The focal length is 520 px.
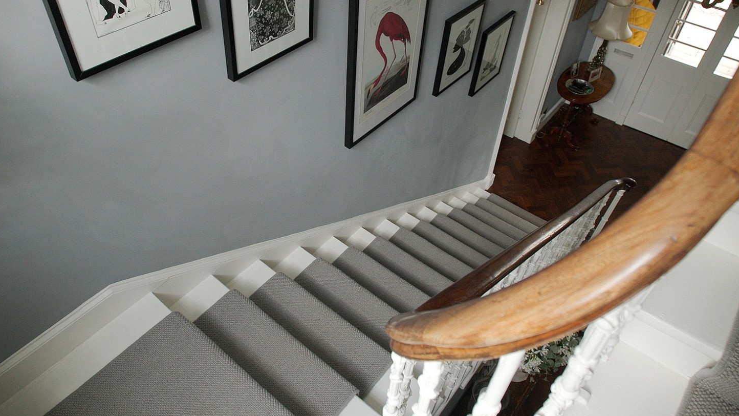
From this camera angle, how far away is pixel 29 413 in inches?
73.3

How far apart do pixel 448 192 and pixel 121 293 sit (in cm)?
330

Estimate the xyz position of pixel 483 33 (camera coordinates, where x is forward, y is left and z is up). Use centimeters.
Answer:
(378, -84, 129)

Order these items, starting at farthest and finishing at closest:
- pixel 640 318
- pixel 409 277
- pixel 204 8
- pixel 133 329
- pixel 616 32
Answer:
1. pixel 616 32
2. pixel 409 277
3. pixel 133 329
4. pixel 204 8
5. pixel 640 318

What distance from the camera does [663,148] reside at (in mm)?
6461

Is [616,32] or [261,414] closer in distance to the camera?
[261,414]

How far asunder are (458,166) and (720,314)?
3.71 meters

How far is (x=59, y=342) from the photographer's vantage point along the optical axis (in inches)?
77.2

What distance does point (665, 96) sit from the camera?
627cm

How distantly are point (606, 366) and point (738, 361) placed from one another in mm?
237

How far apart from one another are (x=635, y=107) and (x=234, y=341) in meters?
6.18

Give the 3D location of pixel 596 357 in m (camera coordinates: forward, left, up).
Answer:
(0.74, -0.32, -0.21)

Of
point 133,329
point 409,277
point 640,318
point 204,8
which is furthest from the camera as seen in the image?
point 409,277

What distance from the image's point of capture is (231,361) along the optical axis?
1.97 meters

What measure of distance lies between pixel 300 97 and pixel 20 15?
125 centimetres

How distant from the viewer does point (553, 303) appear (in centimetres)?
55

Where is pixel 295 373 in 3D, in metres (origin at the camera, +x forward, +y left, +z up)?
(2.03, 0.29, -0.64)

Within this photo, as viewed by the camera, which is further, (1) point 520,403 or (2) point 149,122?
(1) point 520,403

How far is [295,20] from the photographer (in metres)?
2.10

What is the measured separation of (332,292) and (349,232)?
85 cm

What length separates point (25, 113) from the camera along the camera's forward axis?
1.44 m

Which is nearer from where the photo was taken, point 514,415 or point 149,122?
point 149,122

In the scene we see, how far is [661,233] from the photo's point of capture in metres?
0.50
